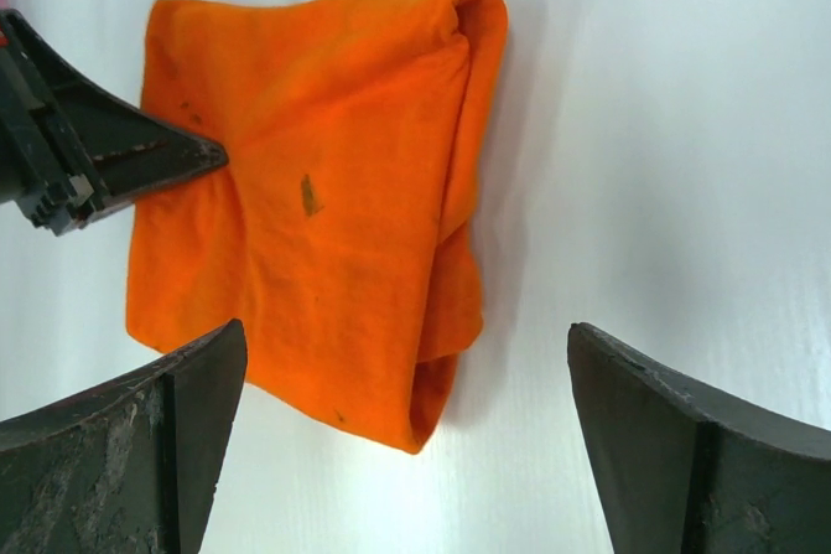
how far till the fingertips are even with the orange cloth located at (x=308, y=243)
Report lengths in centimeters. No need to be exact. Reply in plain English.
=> Along the tool axis, the orange cloth located at (x=308, y=243) sits beyond the tool tip by 10 cm.
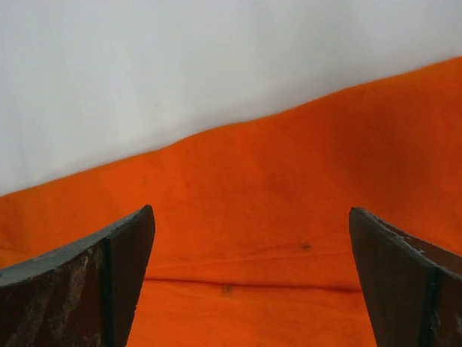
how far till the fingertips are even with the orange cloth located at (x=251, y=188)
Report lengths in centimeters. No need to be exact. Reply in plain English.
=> Along the tool axis, the orange cloth located at (x=251, y=188) sits beyond the tool tip by 6 cm.
